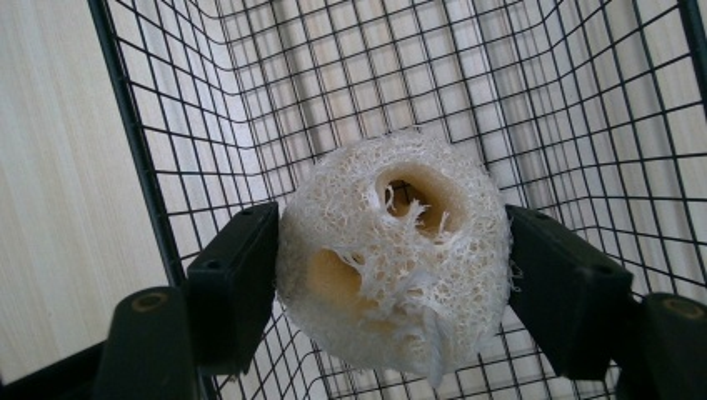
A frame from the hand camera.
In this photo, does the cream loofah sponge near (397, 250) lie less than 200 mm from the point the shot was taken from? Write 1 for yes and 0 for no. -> 1
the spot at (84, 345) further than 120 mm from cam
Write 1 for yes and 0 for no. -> 1
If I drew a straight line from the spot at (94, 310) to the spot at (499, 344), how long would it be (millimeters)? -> Roughly 209 mm in a straight line.
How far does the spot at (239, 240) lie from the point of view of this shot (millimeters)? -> Estimated at 77 mm.
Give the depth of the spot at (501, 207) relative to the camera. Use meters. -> Roughly 0.088 m.
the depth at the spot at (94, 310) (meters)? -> Around 0.193 m.
